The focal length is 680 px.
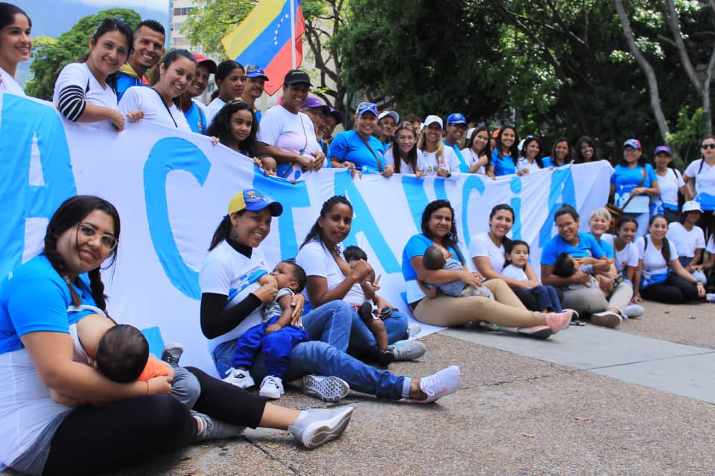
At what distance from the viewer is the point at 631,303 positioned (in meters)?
8.48

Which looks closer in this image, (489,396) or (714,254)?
(489,396)

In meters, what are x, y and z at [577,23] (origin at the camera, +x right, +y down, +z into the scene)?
(5.02, -4.91, 15.47)

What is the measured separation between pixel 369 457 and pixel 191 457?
79cm

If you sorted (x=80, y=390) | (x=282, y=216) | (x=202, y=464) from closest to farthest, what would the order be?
1. (x=80, y=390)
2. (x=202, y=464)
3. (x=282, y=216)

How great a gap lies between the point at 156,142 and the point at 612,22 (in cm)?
1266

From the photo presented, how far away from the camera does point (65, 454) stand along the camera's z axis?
254 cm

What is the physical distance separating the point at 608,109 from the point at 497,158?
23.0ft

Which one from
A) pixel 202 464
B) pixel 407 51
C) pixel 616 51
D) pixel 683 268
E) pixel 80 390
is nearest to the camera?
pixel 80 390

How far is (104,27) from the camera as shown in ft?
14.3

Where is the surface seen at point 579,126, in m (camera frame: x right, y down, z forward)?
(5.17, -2.59, 15.75)

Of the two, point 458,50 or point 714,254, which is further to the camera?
point 458,50

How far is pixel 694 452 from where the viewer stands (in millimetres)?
3367

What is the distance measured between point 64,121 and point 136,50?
1.11 meters

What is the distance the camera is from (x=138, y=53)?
5.10 meters

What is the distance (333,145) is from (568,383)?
12.4 ft

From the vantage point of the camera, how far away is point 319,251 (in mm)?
4844

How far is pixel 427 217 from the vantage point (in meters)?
6.25

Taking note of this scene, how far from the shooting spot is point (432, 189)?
7.79 meters

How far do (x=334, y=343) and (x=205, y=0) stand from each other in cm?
2882

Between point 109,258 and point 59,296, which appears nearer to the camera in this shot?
point 59,296

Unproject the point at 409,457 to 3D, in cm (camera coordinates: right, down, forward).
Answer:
(24, 101, 311)

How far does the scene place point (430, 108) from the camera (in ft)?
56.0
